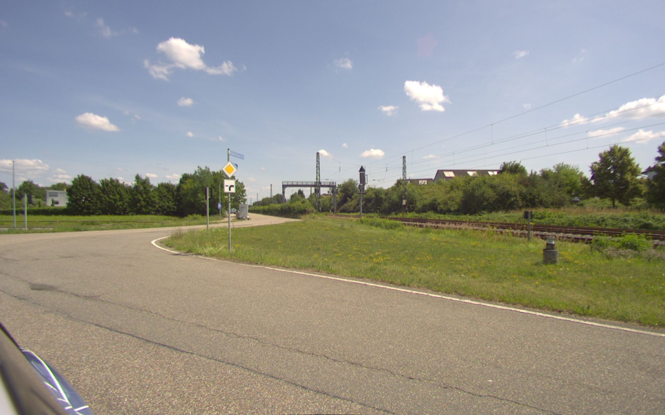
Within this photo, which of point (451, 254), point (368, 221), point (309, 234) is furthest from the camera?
point (368, 221)

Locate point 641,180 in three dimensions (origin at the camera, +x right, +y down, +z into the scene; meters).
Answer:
(33.46, -2.71, 36.78)

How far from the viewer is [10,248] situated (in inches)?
509

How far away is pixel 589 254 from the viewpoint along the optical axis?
1263 cm

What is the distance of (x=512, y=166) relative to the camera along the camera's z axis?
5782cm

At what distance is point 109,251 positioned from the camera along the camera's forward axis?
1174 centimetres

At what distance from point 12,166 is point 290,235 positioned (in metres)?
36.8

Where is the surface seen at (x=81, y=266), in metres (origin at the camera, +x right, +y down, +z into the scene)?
(-6.16, 1.45, 8.64)

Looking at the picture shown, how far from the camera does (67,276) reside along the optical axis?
24.0 ft

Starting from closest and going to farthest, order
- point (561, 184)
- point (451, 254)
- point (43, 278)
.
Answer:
point (43, 278), point (451, 254), point (561, 184)

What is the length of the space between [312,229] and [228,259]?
56.9 feet

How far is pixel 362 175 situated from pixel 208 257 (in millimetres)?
31175

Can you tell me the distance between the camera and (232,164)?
11534 mm

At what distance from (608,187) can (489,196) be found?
42.7 ft

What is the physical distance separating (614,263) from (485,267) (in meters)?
4.96

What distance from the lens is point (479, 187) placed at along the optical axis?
49.1 m

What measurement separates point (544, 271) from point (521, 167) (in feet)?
185

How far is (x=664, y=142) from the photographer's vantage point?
1304 inches

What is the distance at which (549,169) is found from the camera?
51.3 metres

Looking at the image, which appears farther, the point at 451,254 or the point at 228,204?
the point at 228,204

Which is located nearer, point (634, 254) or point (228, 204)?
point (634, 254)

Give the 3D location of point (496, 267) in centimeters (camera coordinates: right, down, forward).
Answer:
(426, 150, 868)

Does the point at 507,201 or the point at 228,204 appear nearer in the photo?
the point at 507,201
